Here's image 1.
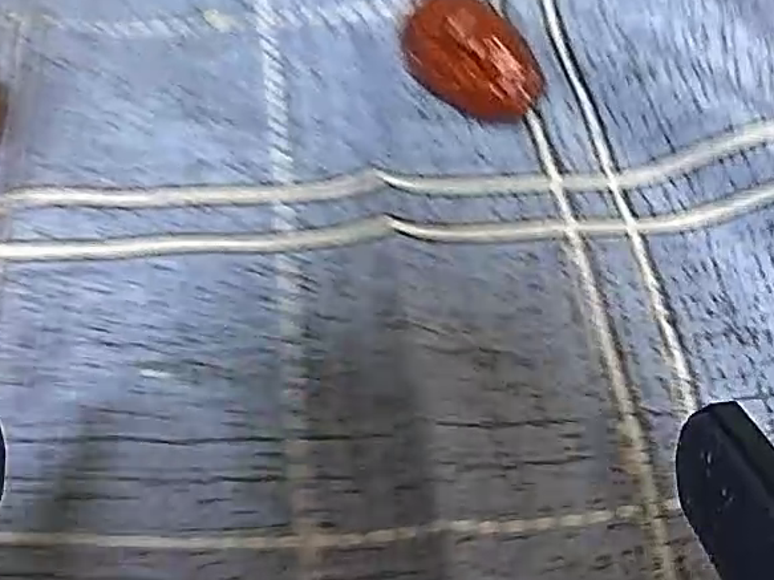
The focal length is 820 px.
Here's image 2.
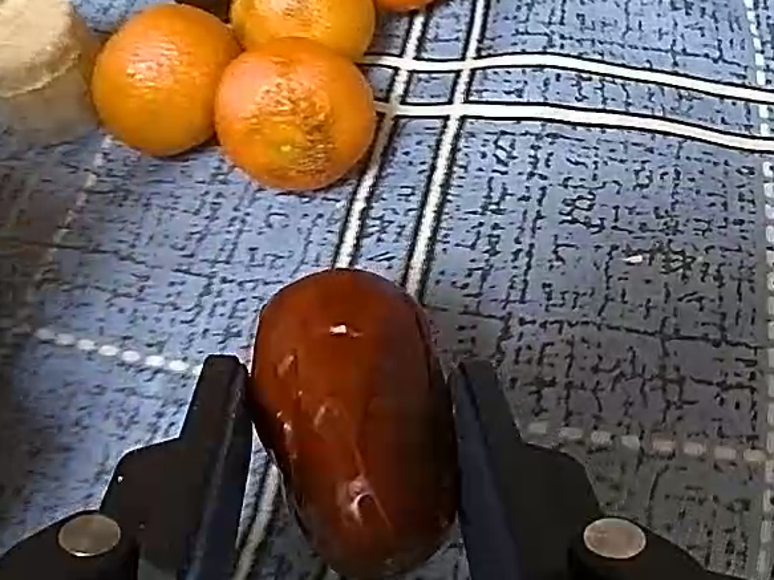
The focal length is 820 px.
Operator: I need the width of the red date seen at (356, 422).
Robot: ~2.6 cm
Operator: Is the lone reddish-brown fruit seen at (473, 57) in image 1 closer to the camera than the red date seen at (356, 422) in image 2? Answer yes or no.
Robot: No
